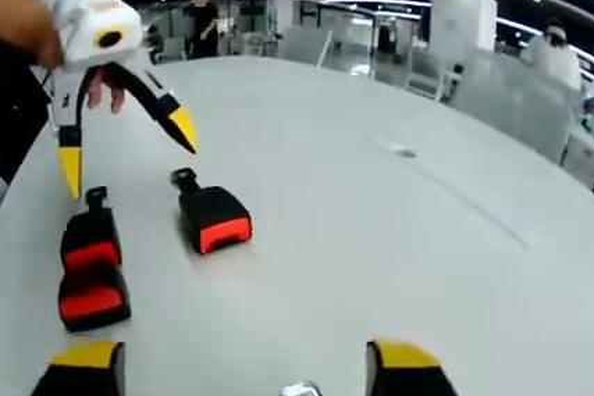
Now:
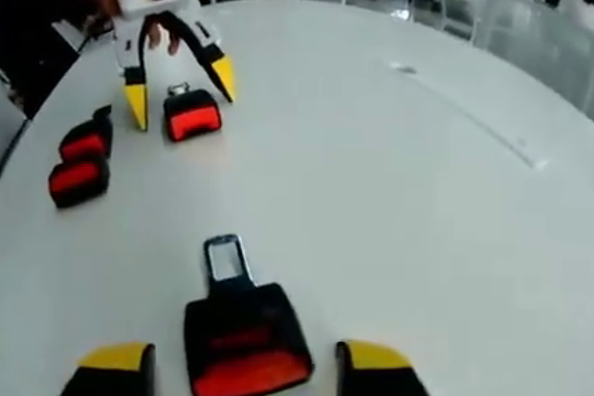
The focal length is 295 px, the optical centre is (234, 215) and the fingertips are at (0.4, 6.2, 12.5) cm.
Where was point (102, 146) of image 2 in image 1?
[114, 254]
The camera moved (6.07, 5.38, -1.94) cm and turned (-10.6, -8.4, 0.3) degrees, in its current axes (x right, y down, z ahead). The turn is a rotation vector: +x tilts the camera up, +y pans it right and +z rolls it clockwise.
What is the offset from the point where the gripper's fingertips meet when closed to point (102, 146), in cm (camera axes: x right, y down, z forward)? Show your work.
Match in image 1: (114, 254)
Lens distortion: too large to triangulate
Depth by eye ≈ 25.1 cm
Right of the camera ≈ -12.4 cm
Down from the camera ≈ -6.5 cm
Offset = (right, down, depth) - fingertips = (-12.4, -6.5, 25.1) - (0.4, 6.2, 12.5) = (-12.8, -12.7, 12.6) cm
Is that point where the fingertips would close? no
